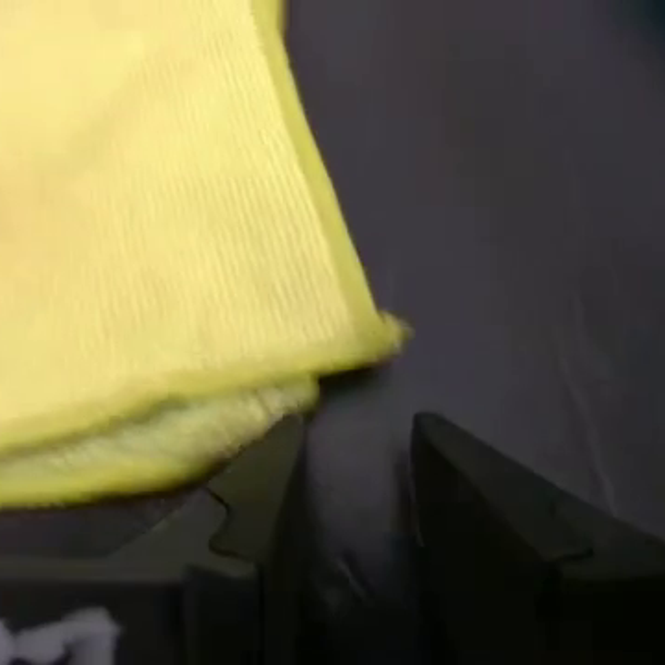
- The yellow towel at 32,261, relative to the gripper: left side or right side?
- Left!
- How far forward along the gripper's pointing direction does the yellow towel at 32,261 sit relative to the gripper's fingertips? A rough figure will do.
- 0.04 m from the fingertips.
